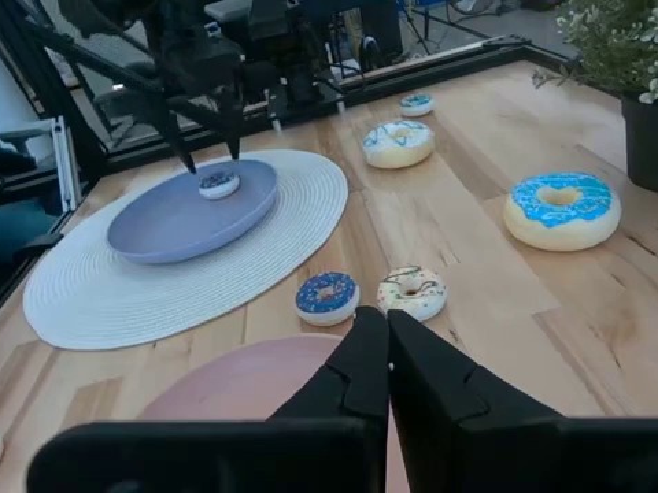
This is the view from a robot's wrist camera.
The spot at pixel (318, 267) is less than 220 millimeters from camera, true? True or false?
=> false
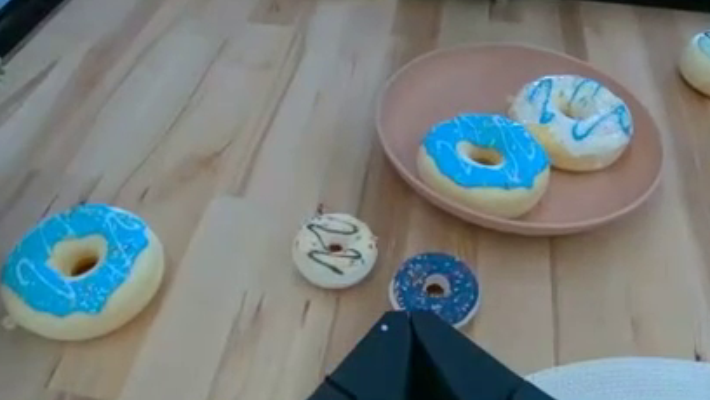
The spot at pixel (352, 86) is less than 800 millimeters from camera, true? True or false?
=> true
